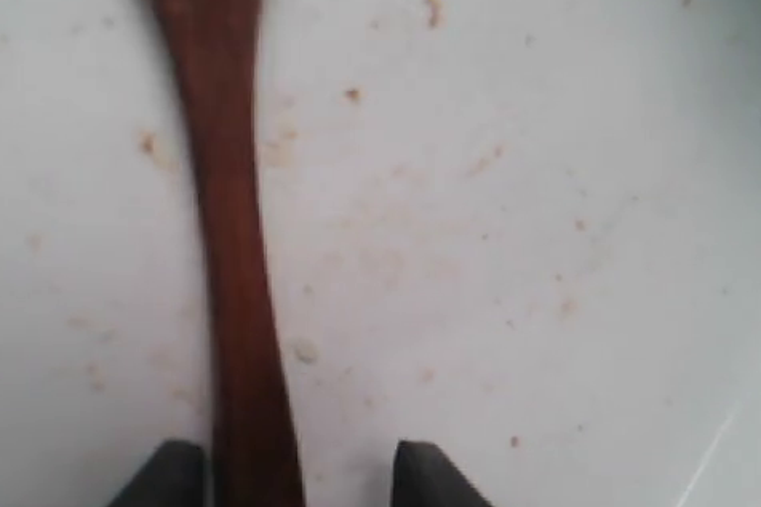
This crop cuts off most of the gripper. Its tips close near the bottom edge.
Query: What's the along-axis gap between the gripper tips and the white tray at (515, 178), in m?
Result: Looks like 0.027 m.
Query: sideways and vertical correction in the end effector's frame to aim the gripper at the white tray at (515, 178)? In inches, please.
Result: To center the white tray at (515, 178) on the tool axis, the gripper moves 1.4 in to the right and 1.7 in up.
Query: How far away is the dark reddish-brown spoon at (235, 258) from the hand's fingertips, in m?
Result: 0.038 m, roughly.
